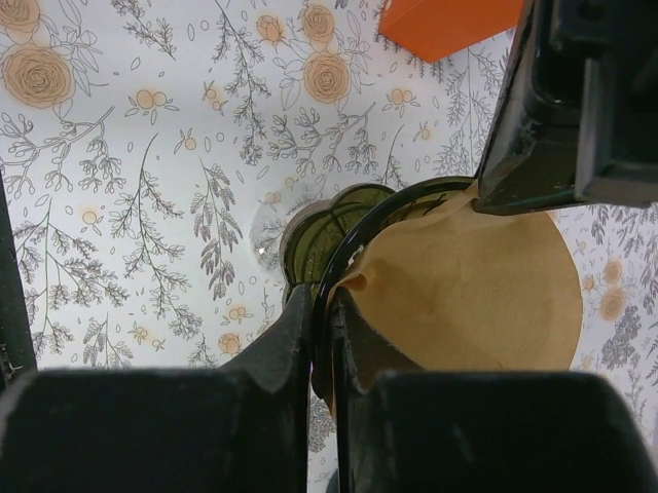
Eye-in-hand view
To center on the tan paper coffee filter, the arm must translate right.
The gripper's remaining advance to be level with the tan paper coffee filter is 0.6 cm.
